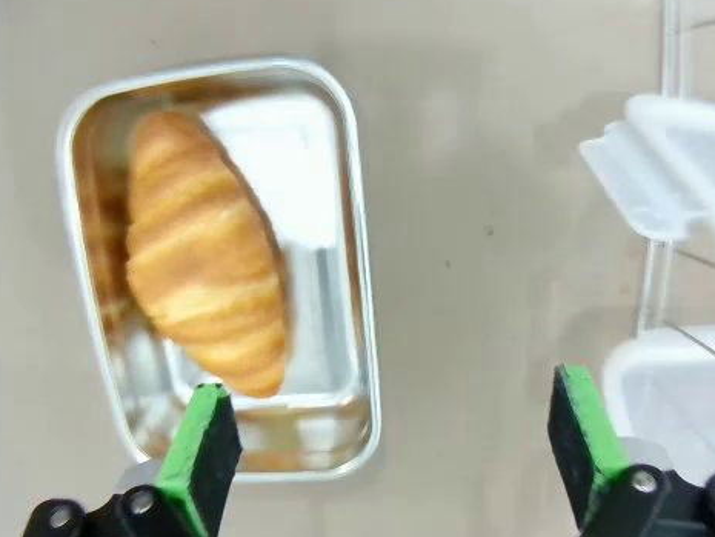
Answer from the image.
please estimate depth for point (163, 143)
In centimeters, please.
24.0

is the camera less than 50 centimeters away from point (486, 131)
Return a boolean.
true

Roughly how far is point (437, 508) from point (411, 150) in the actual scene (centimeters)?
21.2

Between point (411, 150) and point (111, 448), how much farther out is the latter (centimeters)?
5.4

